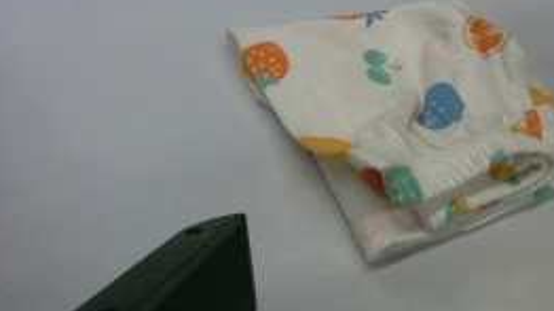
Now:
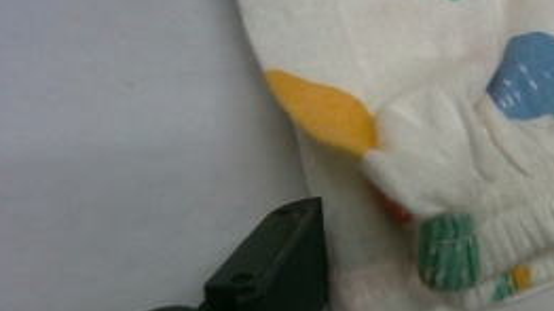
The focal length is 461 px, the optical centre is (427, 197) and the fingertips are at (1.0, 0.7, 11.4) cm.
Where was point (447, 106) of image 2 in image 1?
[387, 127]
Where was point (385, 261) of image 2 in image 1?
[378, 209]
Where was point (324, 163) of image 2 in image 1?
[336, 175]
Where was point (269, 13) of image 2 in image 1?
[292, 115]
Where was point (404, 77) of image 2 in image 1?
[365, 123]
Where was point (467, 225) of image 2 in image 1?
[407, 171]
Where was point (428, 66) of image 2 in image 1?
[378, 116]
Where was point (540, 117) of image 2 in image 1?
[450, 124]
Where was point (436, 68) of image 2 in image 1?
[382, 115]
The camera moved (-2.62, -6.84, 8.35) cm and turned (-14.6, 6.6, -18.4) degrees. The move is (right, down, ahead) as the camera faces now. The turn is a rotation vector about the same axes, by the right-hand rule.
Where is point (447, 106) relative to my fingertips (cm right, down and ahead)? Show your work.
Same point in image 1: (387, 127)
Lens distortion: small
Corrected for the turn = (387, 127) rotated by (14.6, -6.6, 18.4) degrees = (375, -20)
Disparity in y = -20 - 106 = -126 px
Pixels from centre = -20 - 197 = -217 px
Depth = (focal length · move down - pixels from centre · move ahead) / disparity = (461 · (-6.84) - (-217) · 8.35) / (-126) = (-3153.24 - (-1811.95)) / (-126) = -1341.29 / (-126) = 10.6 cm
Right of the camera = (x - centre x) · depth / focal length = (447 - 427) · 10.6 / 461 = 0.5 cm
Down from the camera = (y - centre y) · depth / focal length = (106 - 197) · 10.6 / 461 = -2.1 cm
Offset = (right, down, depth) - fingertips = (0.5, -2.1, 10.6) - (1.0, 0.7, 11.4) = (-0.5, -2.8, -0.8) cm
Would the fingertips close on that exact spot? no
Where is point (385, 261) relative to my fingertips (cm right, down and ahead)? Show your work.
Same point in image 1: (378, 209)
Lens distortion: small
Corrected for the turn = (378, 209) rotated by (14.6, -6.6, 18.4) degrees = (340, 65)
Disparity in y = 65 - 261 = -196 px
Pixels from centre = 65 - 197 = -132 px
Depth = (focal length · move down - pixels from centre · move ahead) / disparity = (461 · (-6.84) - (-132) · 8.35) / (-196) = (-3153.24 - (-1102.2)) / (-196) = -2051.04 / (-196) = 10.5 cm
Right of the camera = (x - centre x) · depth / focal length = (385 - 427) · 10.5 / 461 = -1.0 cm
Down from the camera = (y - centre y) · depth / focal length = (261 - 197) · 10.5 / 461 = 1.5 cm
Offset = (right, down, depth) - fingertips = (-1.0, 1.5, 10.5) - (1.0, 0.7, 11.4) = (-2.0, 0.8, -0.9) cm
Would the fingertips close on that exact spot? yes
